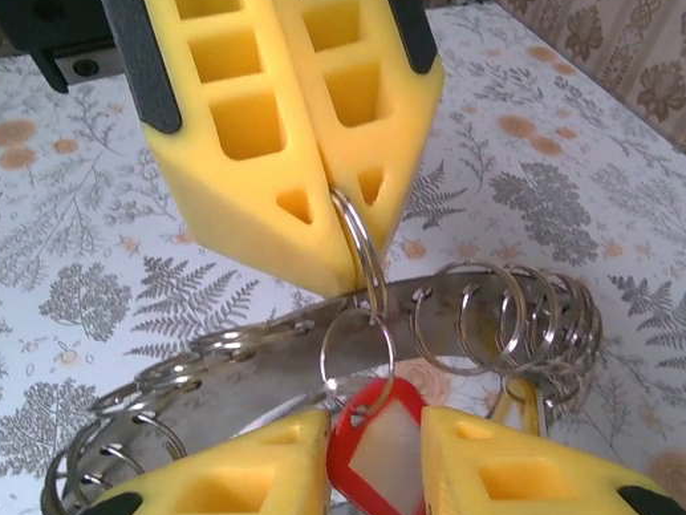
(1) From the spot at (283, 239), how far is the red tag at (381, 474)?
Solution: 1.8 inches
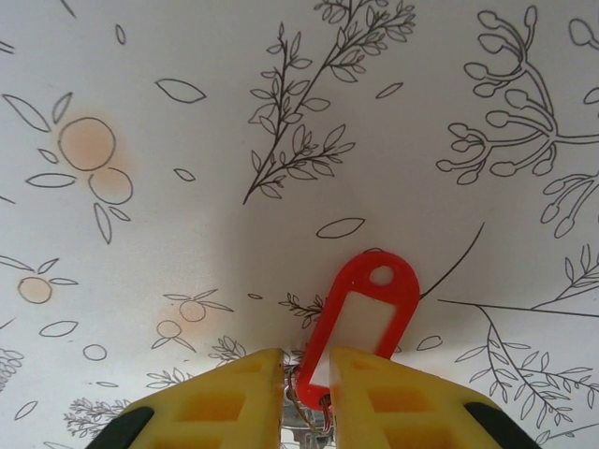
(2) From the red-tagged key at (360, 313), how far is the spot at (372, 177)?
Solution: 1.4 inches
